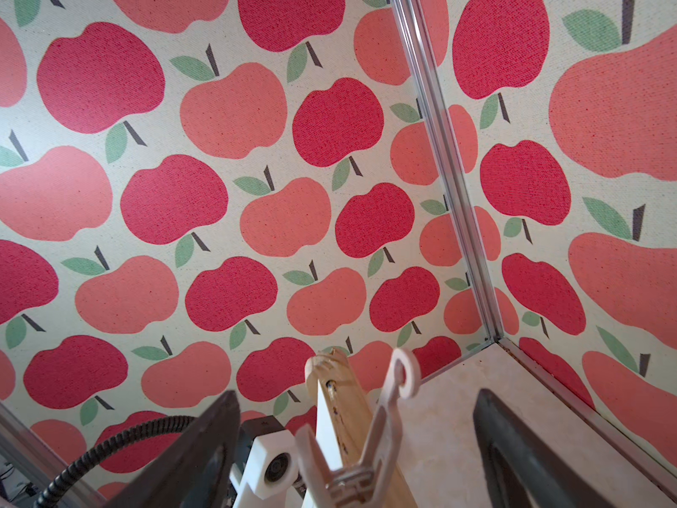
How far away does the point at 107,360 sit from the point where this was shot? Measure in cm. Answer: 63.0 centimeters.
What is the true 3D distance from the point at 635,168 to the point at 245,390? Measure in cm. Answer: 78.1 centimeters.
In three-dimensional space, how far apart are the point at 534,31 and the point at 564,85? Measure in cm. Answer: 7.7 centimeters.
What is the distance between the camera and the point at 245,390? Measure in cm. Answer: 69.3 centimeters.
